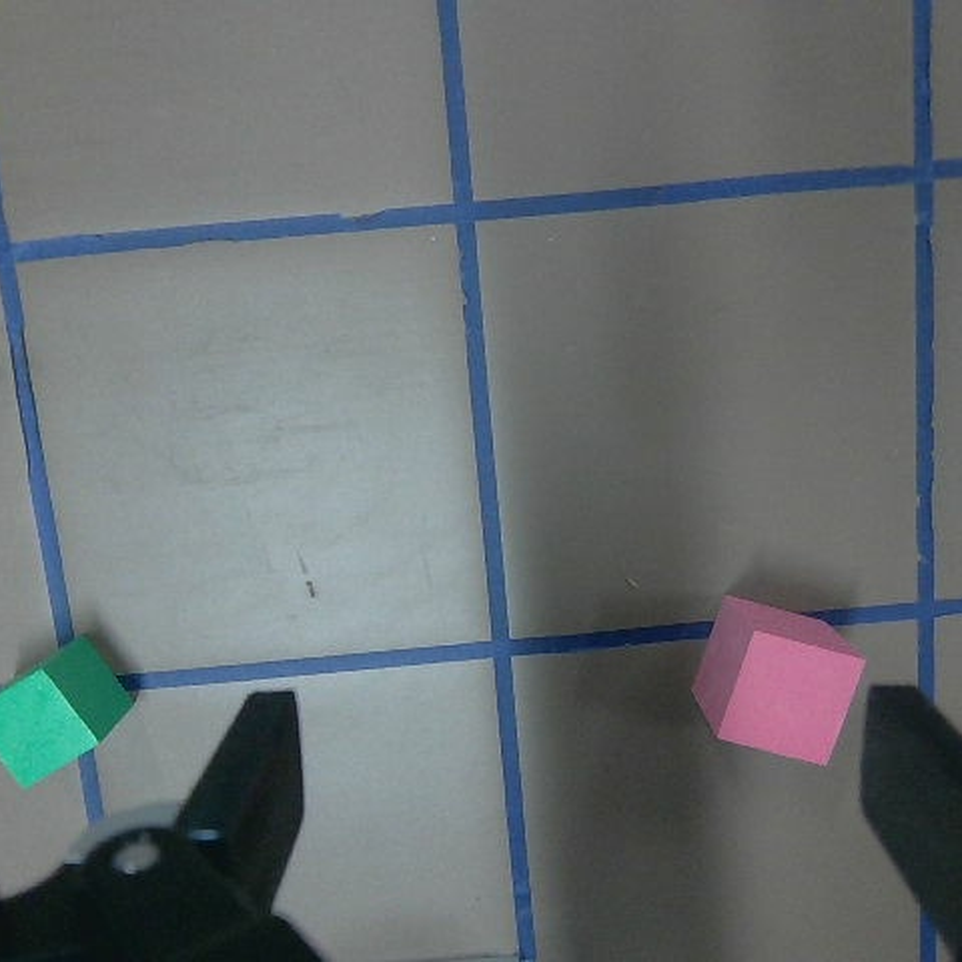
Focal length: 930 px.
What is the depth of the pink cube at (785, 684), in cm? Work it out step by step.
Real size: about 7.7 cm
Edges: (703, 657), (847, 705)
Apparent size = sqrt((847 - 703)^2 + (705 - 657)^2) = 152 px
Distance = focal length * real size / apparent size = 930 * 7.7 / 152 = 47.1 cm
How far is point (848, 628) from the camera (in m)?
0.518
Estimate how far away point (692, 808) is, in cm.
53.6
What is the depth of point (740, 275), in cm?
49.1
